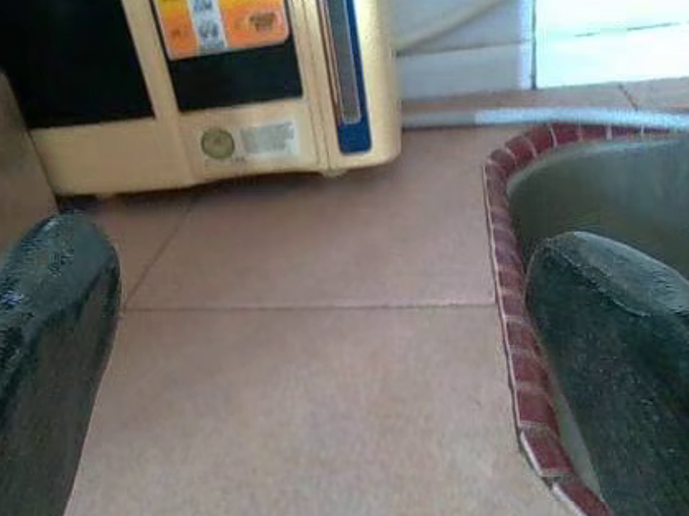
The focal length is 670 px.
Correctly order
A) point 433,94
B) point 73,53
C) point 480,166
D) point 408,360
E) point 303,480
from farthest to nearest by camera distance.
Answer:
point 433,94
point 480,166
point 73,53
point 408,360
point 303,480

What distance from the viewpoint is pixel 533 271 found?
0.109 meters

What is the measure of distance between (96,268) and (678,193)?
44.8 centimetres

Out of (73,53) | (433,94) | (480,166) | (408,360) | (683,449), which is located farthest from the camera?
(433,94)

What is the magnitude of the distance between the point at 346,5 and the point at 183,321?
0.181 meters

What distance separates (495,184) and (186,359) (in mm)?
212

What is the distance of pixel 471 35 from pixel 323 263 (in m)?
0.255

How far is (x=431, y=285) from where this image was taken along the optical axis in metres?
0.322

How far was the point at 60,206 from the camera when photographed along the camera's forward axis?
419 millimetres

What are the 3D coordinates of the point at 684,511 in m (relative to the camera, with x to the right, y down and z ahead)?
(0.035, 0.026, 0.071)

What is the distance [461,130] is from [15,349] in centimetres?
43.0

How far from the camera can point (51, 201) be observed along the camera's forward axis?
39.2 centimetres

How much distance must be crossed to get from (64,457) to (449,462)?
0.585 ft

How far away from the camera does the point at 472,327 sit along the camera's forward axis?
11.55 inches

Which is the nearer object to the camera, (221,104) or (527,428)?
(527,428)

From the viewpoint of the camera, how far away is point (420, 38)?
50.3 centimetres

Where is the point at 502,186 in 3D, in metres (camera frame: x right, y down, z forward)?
(0.093, -0.043, 0.402)

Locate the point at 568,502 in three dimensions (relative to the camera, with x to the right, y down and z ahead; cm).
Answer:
(6.9, 7.5, 21.2)

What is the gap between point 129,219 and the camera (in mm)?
406

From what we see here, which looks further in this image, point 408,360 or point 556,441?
point 408,360

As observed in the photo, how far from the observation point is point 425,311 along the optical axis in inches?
12.05

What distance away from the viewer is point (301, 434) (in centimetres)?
25.1

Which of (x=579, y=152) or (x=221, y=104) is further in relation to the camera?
(x=579, y=152)
